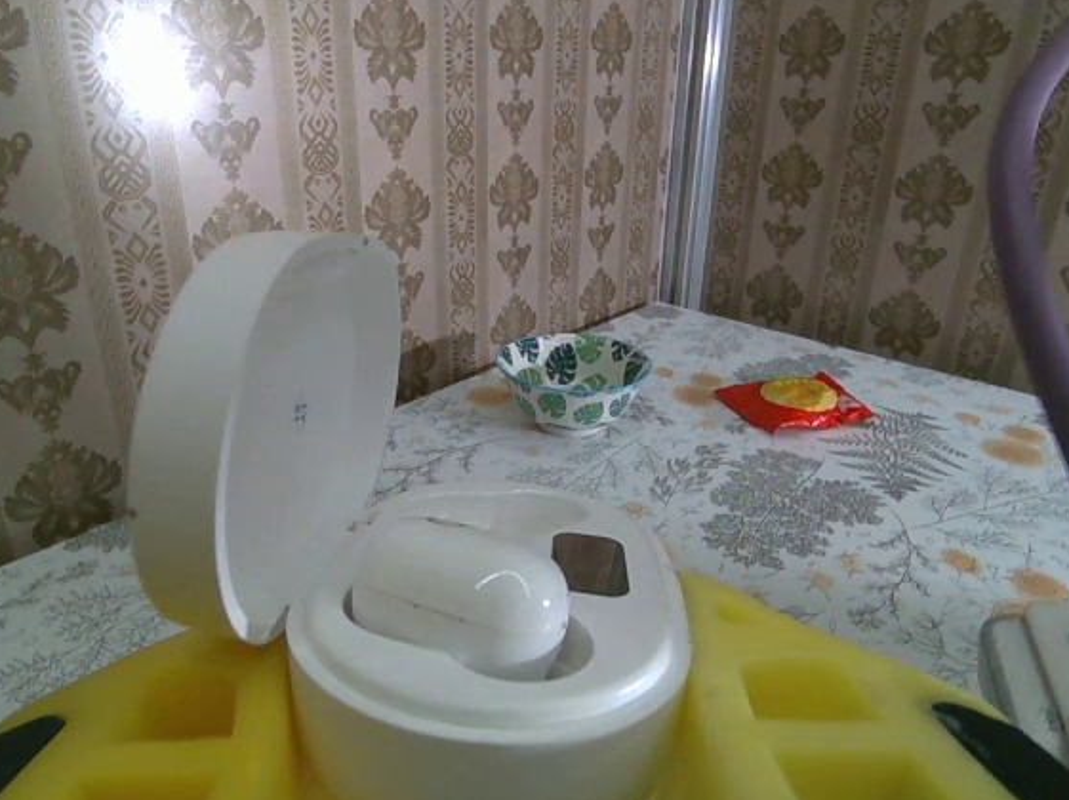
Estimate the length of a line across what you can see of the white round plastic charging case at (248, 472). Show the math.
Real span ≈ 3.5 cm
Edges: (210, 625), (310, 234)
Span in the image = sqrt((310 - 210)^2 + (625 - 234)^2) = 404 px
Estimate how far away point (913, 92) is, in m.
0.709
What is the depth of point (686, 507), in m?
0.494
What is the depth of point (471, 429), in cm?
59.7
